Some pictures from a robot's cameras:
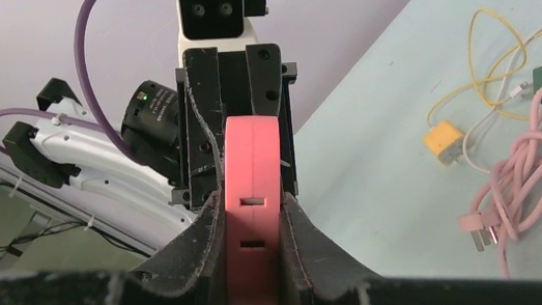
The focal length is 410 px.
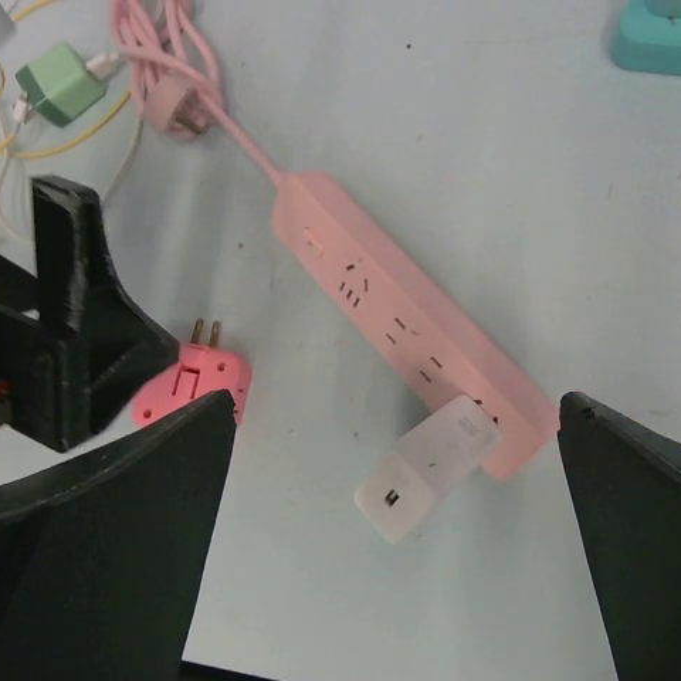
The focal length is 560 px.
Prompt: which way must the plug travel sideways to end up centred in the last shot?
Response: left

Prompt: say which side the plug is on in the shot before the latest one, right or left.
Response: right

